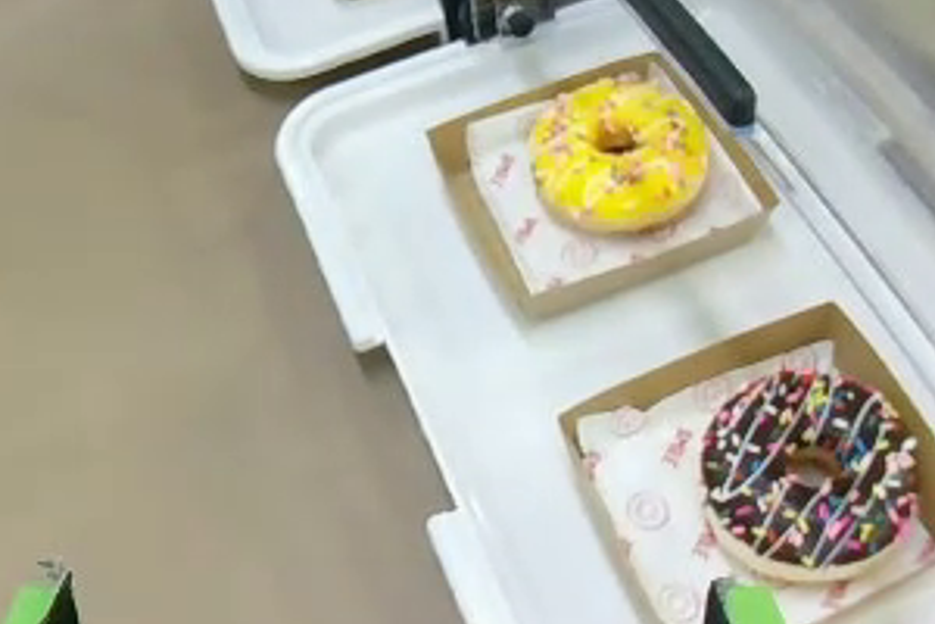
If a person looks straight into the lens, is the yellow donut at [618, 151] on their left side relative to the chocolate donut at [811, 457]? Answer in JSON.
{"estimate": "no"}

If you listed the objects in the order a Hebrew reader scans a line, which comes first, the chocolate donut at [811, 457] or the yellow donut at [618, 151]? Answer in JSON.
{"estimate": "the chocolate donut"}

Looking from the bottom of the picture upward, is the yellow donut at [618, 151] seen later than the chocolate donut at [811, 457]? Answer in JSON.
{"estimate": "yes"}

